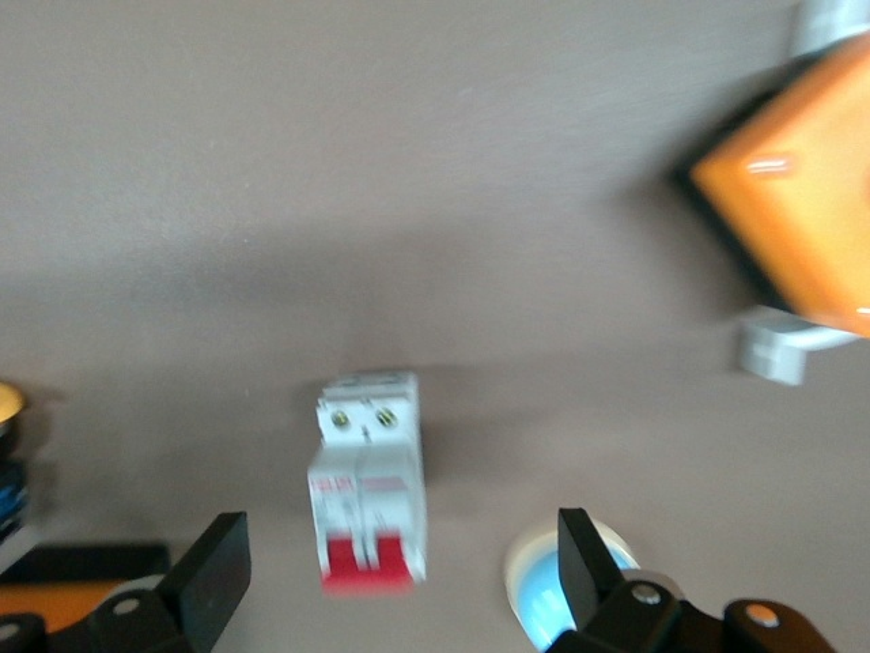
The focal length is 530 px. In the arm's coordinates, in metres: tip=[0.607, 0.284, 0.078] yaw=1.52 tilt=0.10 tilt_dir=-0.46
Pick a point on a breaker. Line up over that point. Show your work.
Breaker: at (367, 491)
Spot straight below the gripper: (409, 483)
Gap right in the image ≈ -0.015 m
Gap up in the image ≈ -0.003 m
Image right, in the arm's axes = (cos(yaw), sin(yaw)) = (cos(1.52), sin(1.52)) = (0.051, 0.999)
Image up, in the arm's axes = (-sin(yaw), cos(yaw)) = (-0.999, 0.051)
Move = gap right * image right + gap up * image up = -0.015 * (0.051, 0.999) + (-0.003) * (-0.999, 0.051) = (0.002, -0.015) m
New position = tip + move = (0.607, 0.284) + (0.002, -0.015) = (0.609, 0.269) m
Length of the move = sqrt(0.002^2 + (-0.015)^2) = 0.015 m
Already lined up (within 0.02 m)? 0.015 < 0.02, so yes
